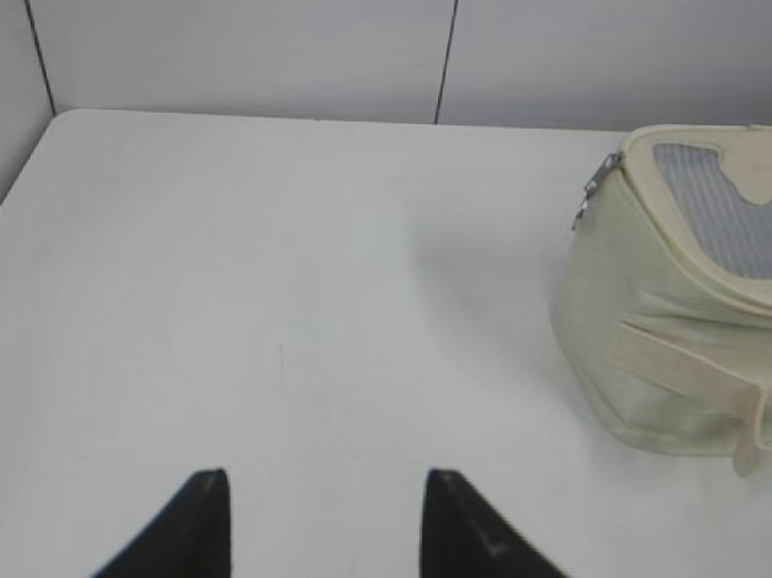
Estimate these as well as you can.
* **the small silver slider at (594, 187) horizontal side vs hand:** right
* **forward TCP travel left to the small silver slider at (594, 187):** 0.343 metres
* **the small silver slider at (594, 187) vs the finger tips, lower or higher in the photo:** higher
